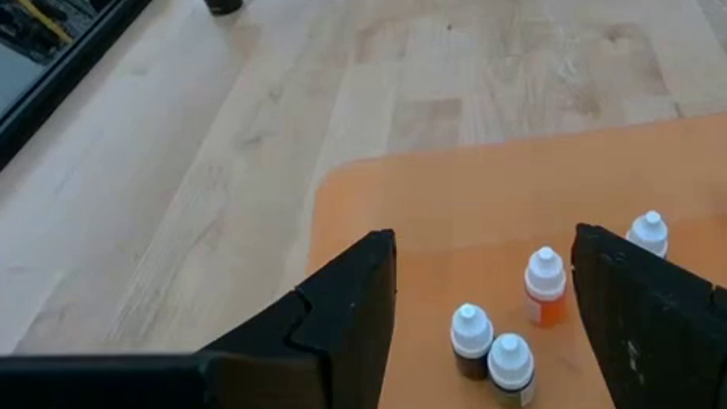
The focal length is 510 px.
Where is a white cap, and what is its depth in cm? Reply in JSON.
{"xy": [511, 358], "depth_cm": 18.9}
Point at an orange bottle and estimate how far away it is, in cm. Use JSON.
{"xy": [546, 268], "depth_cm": 21.0}
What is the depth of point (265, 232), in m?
0.304
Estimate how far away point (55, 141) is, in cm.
39.7
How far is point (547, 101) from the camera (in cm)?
34.8
